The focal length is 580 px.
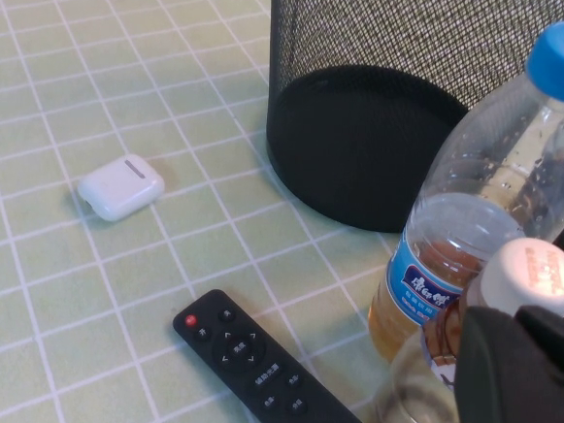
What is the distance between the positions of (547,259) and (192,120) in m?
0.339

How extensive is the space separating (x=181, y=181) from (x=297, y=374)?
0.183 m

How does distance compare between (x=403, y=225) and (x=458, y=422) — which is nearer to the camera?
(x=458, y=422)

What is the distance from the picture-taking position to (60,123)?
0.477 m

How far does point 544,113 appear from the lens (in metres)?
0.220

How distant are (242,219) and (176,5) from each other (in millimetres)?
283

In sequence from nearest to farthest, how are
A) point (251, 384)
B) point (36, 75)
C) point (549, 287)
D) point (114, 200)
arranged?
1. point (549, 287)
2. point (251, 384)
3. point (114, 200)
4. point (36, 75)

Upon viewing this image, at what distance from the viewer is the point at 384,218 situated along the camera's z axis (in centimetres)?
43.0

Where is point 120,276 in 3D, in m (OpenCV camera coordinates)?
(-0.107, 0.044, 0.390)

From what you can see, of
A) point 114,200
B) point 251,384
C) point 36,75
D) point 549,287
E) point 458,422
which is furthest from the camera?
point 36,75

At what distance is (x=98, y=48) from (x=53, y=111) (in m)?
0.091

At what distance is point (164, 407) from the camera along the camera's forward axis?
0.337 m

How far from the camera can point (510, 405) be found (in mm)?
73

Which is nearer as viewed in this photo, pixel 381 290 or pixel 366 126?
pixel 381 290

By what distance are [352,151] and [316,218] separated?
2.85 inches

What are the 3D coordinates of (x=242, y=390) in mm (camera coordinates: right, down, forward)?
(-23, 103, 334)

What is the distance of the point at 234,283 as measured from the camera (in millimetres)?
394

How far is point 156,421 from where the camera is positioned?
331 millimetres

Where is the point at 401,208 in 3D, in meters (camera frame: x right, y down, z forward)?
(0.089, -0.003, 0.438)

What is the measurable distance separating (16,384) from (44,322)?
0.135 feet

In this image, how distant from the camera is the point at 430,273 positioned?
28.6 cm

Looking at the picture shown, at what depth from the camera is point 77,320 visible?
367 mm

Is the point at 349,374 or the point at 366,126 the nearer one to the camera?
the point at 349,374
